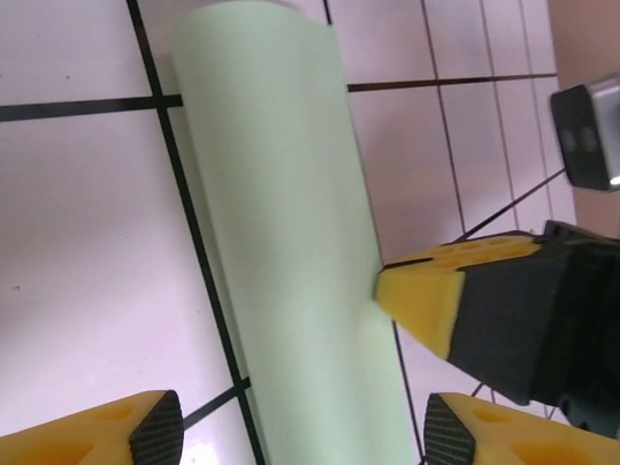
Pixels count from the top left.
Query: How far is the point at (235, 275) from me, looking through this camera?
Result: approx. 15.4cm
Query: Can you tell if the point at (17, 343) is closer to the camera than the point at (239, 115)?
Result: yes
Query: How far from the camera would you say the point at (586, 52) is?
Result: approx. 54.6cm
